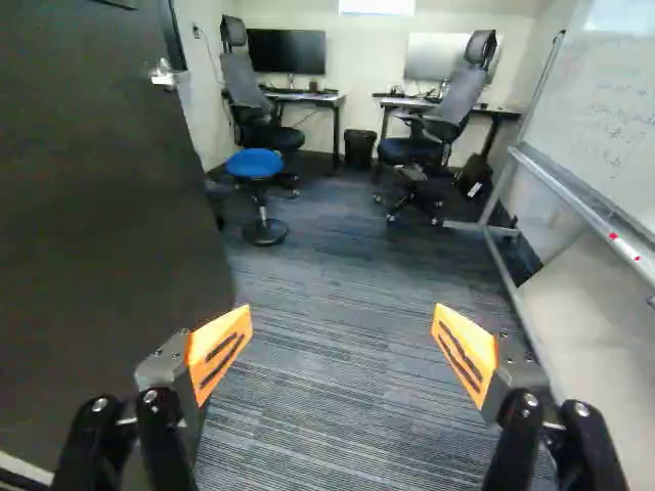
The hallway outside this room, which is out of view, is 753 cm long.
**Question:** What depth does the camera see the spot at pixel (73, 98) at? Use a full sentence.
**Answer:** From the viewpoint of this photo, the spot at pixel (73, 98) is 1.3 feet away.

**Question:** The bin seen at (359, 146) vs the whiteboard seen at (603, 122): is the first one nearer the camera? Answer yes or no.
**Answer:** No

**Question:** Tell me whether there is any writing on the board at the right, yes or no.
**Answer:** Yes, there is.

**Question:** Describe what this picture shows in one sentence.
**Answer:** A gripper with two orange-tipped fingers faces a small carpeted office with desks, monitors, chairs, a stool and a whiteboard beside a dark door.

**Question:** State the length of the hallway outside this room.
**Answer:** 753 cm

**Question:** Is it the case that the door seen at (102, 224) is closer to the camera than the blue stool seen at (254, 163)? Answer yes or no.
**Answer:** Yes

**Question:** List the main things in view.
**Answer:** Door, stool, office chairs, desks, monitors, bin, whiteboard, gripper fingers

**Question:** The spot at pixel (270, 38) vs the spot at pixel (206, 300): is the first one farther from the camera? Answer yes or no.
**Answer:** Yes

